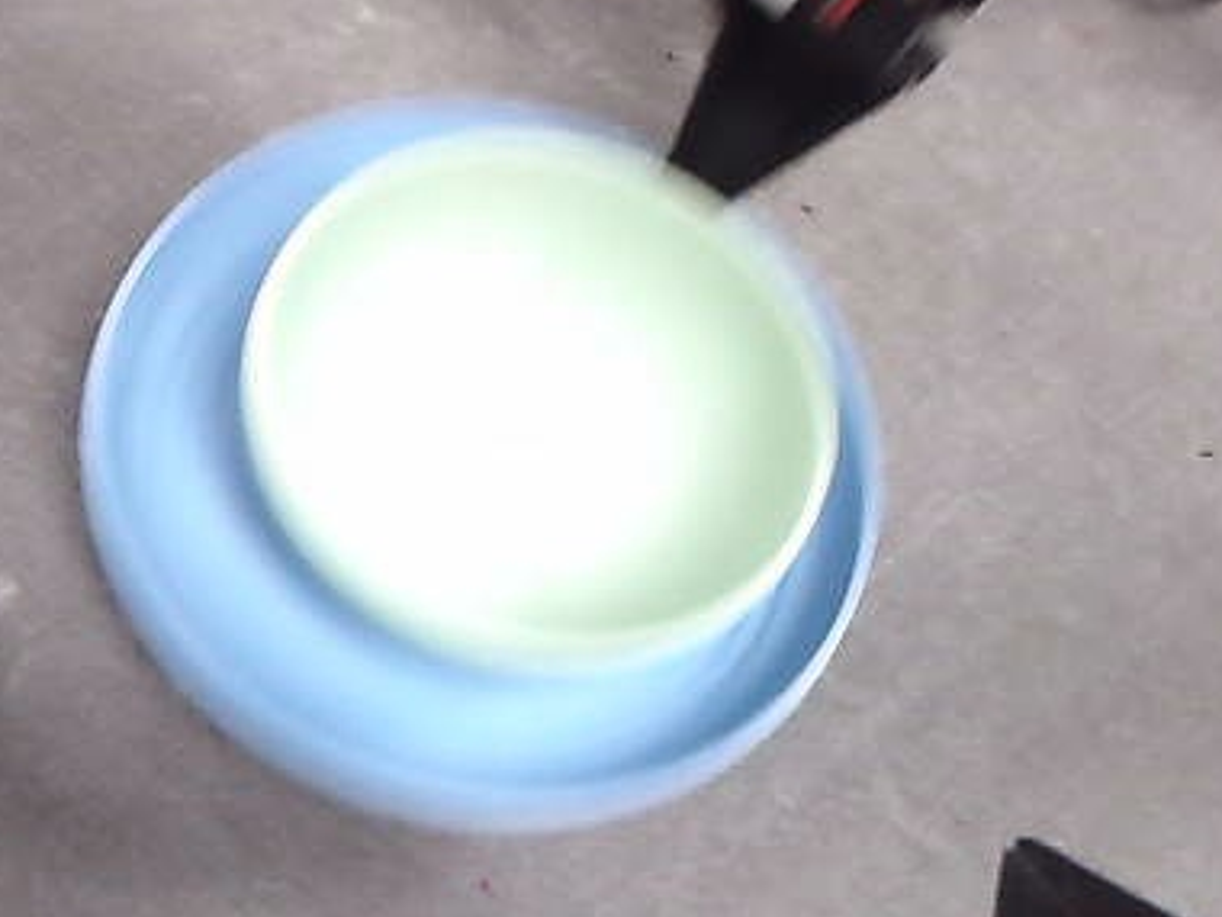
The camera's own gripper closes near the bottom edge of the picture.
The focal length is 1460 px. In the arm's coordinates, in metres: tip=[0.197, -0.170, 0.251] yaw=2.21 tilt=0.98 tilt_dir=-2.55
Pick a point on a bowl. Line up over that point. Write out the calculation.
Bowl: pixel (538, 394)
Where the gripper would land: below the picture
Offset right in the picture ≈ 0.029 m
Offset up in the picture ≈ 0.194 m
Picture right, in the arm's axes = (cos(yaw), sin(yaw)) = (cos(2.21), sin(2.21)) = (-0.597, 0.803)
Picture up, in the arm's axes = (-sin(yaw), cos(yaw)) = (-0.803, -0.597)
Move = offset right × picture right + offset up × picture up = 0.029 × (-0.597, 0.803) + 0.194 × (-0.803, -0.597) = (-0.173, -0.093) m
New position = tip + move = (0.197, -0.170) + (-0.173, -0.093) = (0.024, -0.263) m
Length of the move = √((-0.173)² + (-0.093)²) = 0.196 m
Lined up already (within 0.02 m)? 0.196 ≥ 0.02, so no
